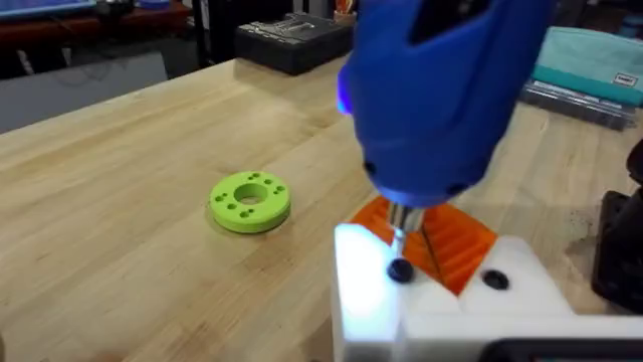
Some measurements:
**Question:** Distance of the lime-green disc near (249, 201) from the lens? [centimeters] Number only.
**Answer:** 42.5

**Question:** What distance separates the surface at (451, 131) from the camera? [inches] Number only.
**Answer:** 3.4

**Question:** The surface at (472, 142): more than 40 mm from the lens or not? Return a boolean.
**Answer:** true

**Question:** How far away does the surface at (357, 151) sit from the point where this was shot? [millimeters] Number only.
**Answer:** 533

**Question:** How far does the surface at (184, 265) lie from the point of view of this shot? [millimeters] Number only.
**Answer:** 350

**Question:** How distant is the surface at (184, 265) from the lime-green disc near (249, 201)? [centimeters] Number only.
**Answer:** 10.7

